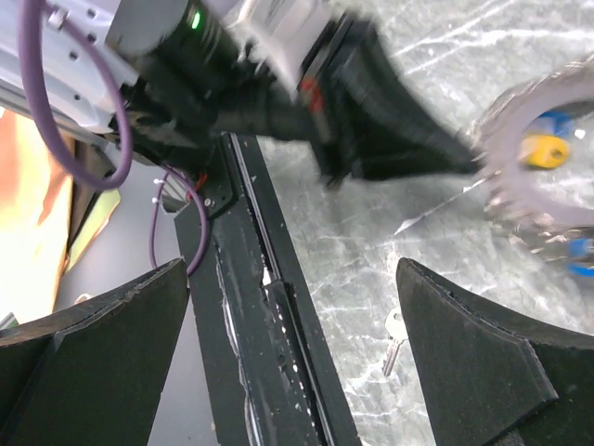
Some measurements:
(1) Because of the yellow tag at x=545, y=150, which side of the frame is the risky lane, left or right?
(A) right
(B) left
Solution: A
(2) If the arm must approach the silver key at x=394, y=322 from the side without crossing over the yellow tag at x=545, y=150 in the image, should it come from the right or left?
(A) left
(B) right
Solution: A
